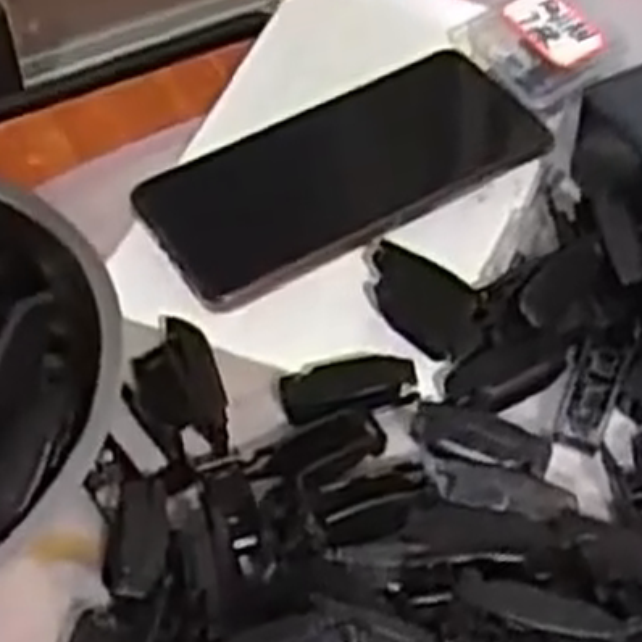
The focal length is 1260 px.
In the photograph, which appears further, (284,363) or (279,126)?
(279,126)

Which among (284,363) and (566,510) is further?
(284,363)

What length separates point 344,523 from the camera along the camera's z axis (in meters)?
0.418

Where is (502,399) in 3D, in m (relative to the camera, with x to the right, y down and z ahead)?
(0.065, 0.028, 0.451)

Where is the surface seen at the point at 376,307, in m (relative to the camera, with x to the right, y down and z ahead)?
(0.022, -0.005, 0.488)

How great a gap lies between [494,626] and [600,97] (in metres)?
0.225

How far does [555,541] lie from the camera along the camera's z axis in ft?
1.299

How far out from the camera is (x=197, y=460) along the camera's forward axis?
17.41 inches

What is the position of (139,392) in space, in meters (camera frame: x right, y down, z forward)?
(-0.066, 0.026, 0.461)

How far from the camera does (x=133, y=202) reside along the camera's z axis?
518 mm

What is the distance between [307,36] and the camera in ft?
1.822

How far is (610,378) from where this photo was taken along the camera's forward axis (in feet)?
1.460

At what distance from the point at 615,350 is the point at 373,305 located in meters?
0.097

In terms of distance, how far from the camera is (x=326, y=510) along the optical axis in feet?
1.383

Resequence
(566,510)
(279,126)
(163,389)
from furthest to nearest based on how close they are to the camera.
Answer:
(279,126) → (163,389) → (566,510)

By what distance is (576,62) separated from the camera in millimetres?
539

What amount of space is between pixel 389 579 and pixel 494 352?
0.097 m

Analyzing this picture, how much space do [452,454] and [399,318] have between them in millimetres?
66

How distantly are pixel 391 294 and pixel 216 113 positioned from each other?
125 mm

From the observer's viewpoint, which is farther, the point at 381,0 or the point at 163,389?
the point at 381,0

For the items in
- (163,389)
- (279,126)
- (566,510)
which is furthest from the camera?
(279,126)

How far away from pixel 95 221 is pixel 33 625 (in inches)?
6.86

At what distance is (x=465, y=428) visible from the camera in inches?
17.35
